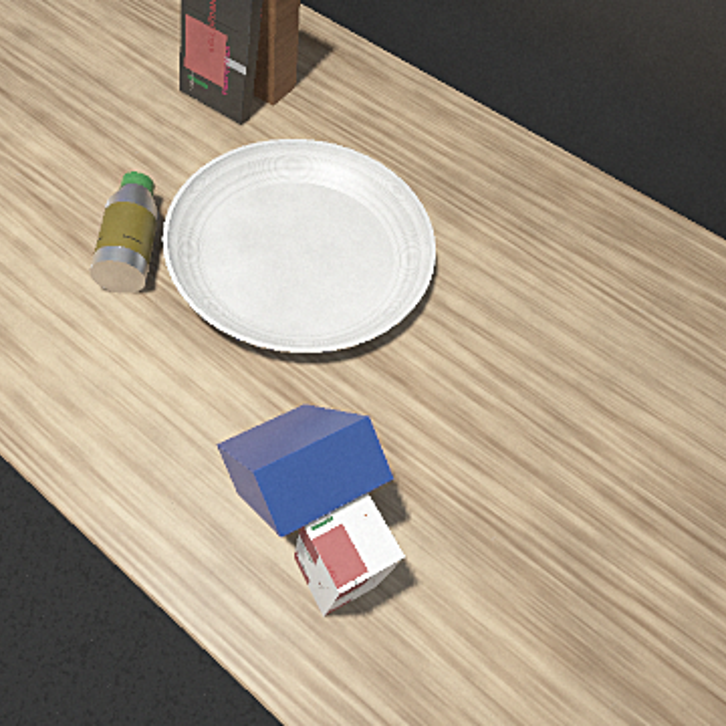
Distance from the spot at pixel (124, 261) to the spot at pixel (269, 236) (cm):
14cm
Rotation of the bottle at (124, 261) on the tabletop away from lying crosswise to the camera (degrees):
89 degrees
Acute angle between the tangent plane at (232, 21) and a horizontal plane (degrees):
79 degrees
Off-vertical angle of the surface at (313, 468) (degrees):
59 degrees
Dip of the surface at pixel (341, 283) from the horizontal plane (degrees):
0 degrees
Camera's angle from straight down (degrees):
30 degrees
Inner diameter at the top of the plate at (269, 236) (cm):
23cm
